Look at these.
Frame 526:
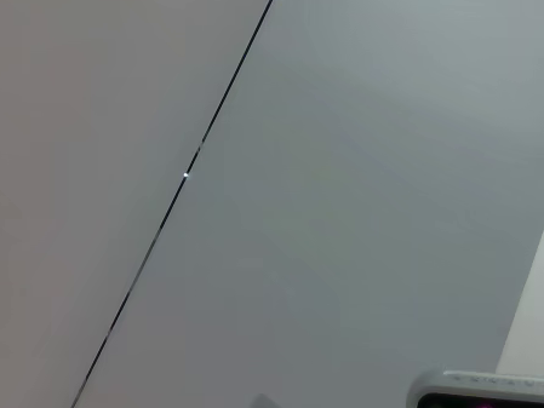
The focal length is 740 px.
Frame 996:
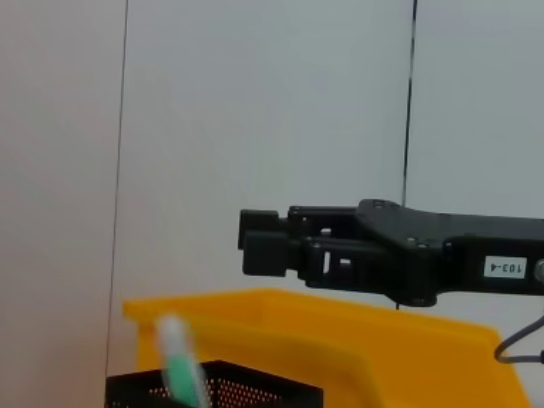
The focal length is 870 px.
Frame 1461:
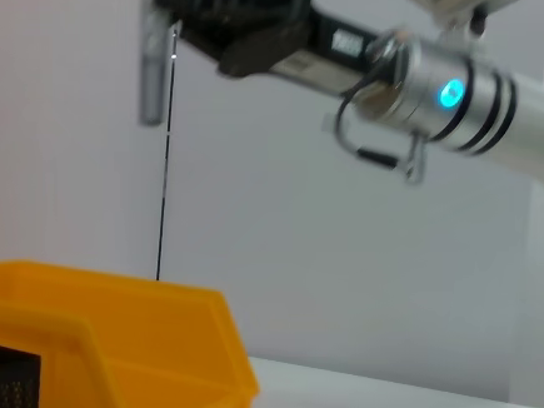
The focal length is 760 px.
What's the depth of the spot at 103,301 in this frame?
roughly 53.4 cm

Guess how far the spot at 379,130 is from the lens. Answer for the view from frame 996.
roughly 86.7 cm

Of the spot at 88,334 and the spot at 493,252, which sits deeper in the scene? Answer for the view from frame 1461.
the spot at 493,252

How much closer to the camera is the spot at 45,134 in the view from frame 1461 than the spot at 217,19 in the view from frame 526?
12.3 cm

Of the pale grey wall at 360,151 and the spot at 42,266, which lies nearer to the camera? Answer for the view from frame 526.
the spot at 42,266

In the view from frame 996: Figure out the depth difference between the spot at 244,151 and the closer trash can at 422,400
roughly 16.0 cm

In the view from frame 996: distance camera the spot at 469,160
roughly 87.4 cm

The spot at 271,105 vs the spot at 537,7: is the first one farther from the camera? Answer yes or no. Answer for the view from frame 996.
no

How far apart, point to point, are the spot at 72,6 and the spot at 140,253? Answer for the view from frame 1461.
roughly 27.8 cm

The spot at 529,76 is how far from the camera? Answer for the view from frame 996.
roughly 84.4 cm

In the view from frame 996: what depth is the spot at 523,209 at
roughly 84.7 cm

